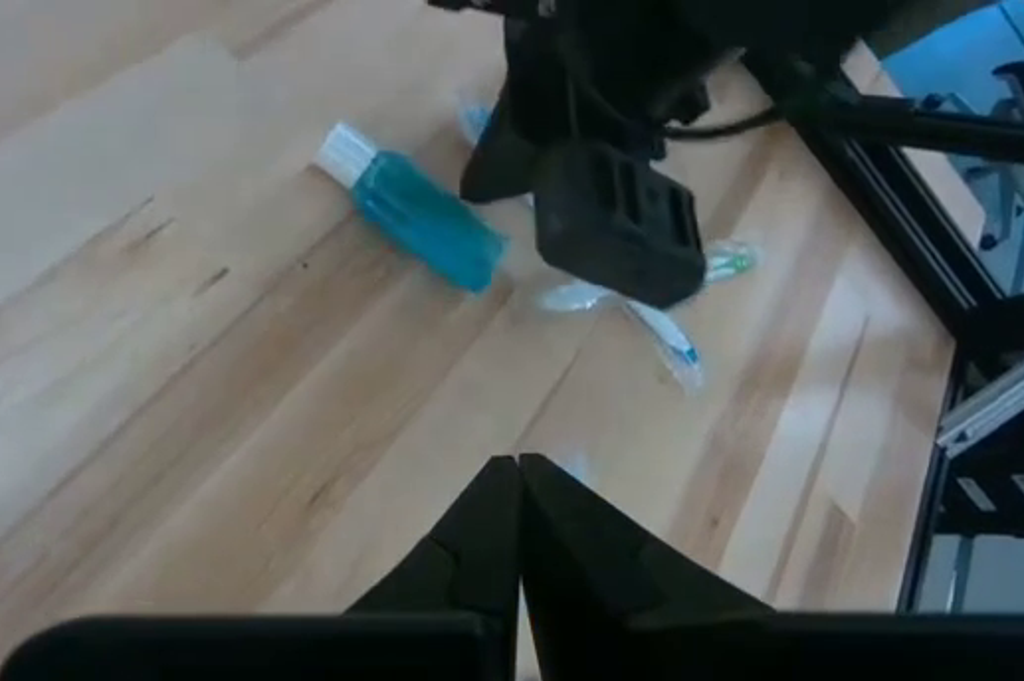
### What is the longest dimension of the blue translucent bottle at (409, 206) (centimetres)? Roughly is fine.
9 centimetres

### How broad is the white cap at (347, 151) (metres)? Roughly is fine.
0.02 metres

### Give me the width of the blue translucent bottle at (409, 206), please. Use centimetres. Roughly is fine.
3 centimetres

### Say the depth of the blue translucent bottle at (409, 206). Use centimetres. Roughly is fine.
27 centimetres

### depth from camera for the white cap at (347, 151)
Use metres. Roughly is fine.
0.26 metres

